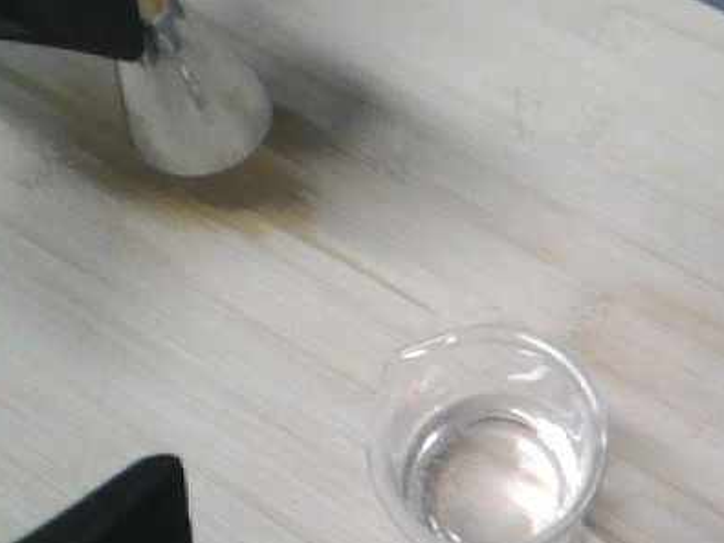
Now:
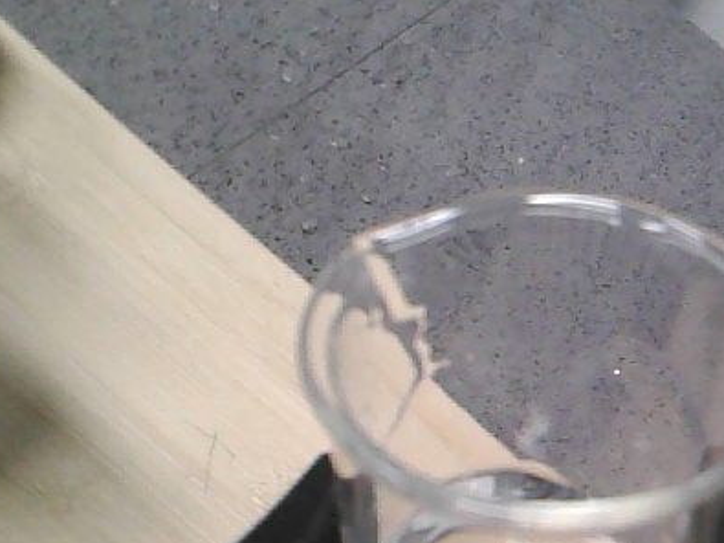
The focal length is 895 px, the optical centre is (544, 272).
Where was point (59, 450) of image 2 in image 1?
[379, 123]
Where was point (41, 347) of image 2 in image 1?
[337, 41]
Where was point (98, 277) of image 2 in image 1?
out of view
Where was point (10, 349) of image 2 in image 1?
[311, 47]
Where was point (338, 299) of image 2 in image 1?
moved
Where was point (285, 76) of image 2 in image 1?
out of view
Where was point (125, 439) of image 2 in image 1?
[435, 105]
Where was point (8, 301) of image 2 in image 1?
[297, 8]
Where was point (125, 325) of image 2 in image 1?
[405, 10]
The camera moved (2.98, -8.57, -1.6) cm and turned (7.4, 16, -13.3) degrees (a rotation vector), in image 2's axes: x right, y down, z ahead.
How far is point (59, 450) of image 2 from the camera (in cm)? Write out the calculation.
In image 1: (379, 123)
Lens distortion: small
Without the rotation = (379, 123) rotated by (-7.4, -16, 13.3) degrees = (136, 165)
Parallax in y = 165 - 450 = -285 px
Pixels from centre = 165 - 272 = -107 px
Depth = (focal length * move down - pixels from centre * move ahead) / parallax = (895 * (-8.57) - (-107) * (-1.6)) / (-285) = (-7670.15 - 171.2) / (-285) = -7841.35 / (-285) = 27.5 cm
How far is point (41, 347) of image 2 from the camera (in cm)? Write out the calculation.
In image 1: (337, 41)
Lens distortion: small
Without the rotation = (337, 41) rotated by (-7.4, -16, 13.3) degrees = (113, 69)
Parallax in y = 69 - 347 = -278 px
Pixels from centre = 69 - 272 = -203 px
Depth = (focal length * move down - pixels from centre * move ahead) / parallax = (895 * (-8.57) - (-203) * (-1.6)) / (-278) = (-7670.15 - 324.8) / (-278) = -7994.95 / (-278) = 28.8 cm
